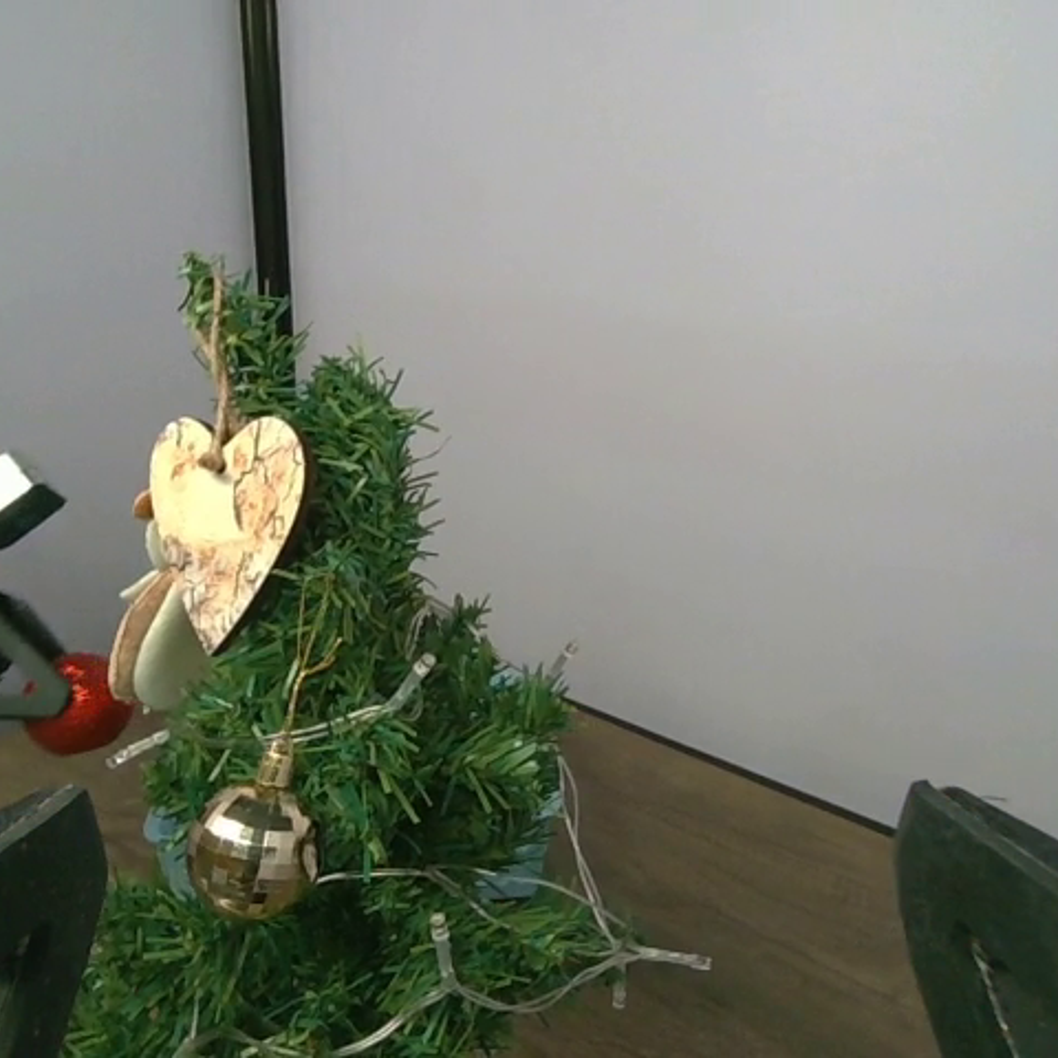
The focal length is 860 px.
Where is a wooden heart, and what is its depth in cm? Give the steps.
Position in the image: (225, 519)
Endpoints: (228, 441), (228, 640)
Apparent size = 640 - 441 = 199 px
Actual size ≈ 6.4 cm
Depth = focal length × actual size / apparent size = 860 × 6.4 / 199 = 27.7 cm
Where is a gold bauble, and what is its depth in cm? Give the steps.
Position in the image: (254, 865)
Endpoints: (232, 787), (271, 916)
Apparent size = √((271 - 232)² + (916 - 787)²) = 135 px
Actual size ≈ 3.6 cm
Depth = focal length × actual size / apparent size = 860 × 3.6 / 135 = 22.9 cm
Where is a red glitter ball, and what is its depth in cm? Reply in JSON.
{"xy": [93, 721], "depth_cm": 39.6}
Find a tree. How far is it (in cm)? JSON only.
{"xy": [170, 981], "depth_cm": 30.8}
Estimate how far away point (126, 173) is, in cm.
87.8
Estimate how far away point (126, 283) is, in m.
0.907
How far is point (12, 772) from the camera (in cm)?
77.8
